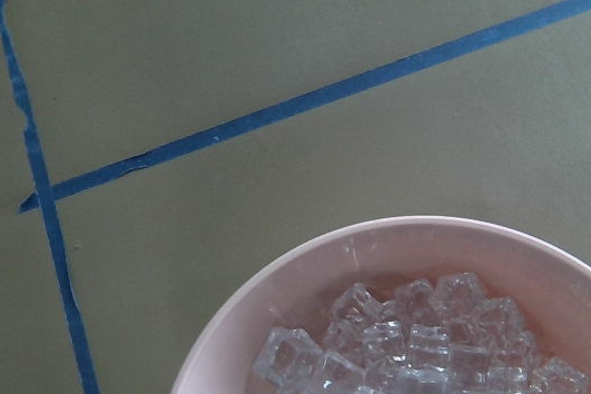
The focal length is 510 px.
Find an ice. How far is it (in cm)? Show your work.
Position in the image: (287, 356)
Edges: (274, 383), (303, 329)
Apparent size = √((303 − 274)² + (383 − 329)²) = 61 px
Real size ≈ 2.9 cm
Distance = focal length × real size ÷ apparent size = 510 × 2.9 ÷ 61 = 24.2 cm
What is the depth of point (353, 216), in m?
0.30
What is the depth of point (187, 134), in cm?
31.2
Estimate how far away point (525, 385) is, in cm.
23.7
